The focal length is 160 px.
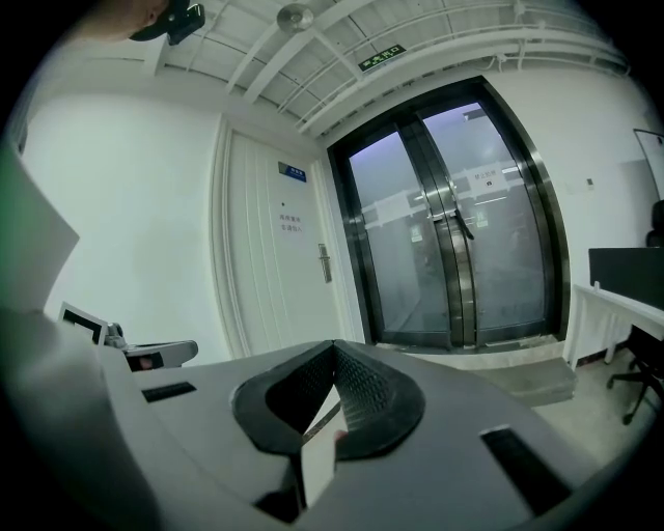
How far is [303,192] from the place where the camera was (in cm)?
126.9

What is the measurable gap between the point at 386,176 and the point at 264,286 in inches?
57.07

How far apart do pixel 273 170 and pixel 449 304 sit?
5.874 ft

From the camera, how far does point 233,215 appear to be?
2.561ft

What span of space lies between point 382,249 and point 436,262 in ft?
1.690

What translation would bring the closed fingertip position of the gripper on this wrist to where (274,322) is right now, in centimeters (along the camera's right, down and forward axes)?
(-35.1, 29.5, 76.7)

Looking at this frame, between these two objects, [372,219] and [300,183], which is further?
[372,219]

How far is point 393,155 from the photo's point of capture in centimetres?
129.8

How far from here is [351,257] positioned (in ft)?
5.219

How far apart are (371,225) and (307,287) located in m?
0.905

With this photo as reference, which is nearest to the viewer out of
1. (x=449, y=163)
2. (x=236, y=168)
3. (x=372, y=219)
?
(x=236, y=168)

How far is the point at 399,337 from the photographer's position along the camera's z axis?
143.7 centimetres

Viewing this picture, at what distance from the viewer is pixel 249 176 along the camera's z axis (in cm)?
88.6

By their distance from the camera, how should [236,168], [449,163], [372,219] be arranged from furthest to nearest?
1. [372,219]
2. [449,163]
3. [236,168]

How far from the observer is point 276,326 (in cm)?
87.7

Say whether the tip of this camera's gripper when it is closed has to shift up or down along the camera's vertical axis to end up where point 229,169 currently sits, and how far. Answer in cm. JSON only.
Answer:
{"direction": "up", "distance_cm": 63.6}

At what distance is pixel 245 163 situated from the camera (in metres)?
0.864

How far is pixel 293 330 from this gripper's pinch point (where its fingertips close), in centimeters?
97.5

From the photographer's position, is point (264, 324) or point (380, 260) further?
point (380, 260)

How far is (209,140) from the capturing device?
64.4cm

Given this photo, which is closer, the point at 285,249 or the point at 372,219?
the point at 285,249

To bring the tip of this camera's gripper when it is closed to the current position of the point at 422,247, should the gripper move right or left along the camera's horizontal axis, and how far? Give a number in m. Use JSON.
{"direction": "right", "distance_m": 0.778}

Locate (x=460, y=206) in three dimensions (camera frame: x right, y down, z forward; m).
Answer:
(1.011, -0.459, 1.014)

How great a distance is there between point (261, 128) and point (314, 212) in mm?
858

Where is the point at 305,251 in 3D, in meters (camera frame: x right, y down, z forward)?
(-0.220, -0.097, 1.191)

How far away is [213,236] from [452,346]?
6.299ft

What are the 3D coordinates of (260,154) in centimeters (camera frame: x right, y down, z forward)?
(-54.8, -82.6, 96.7)
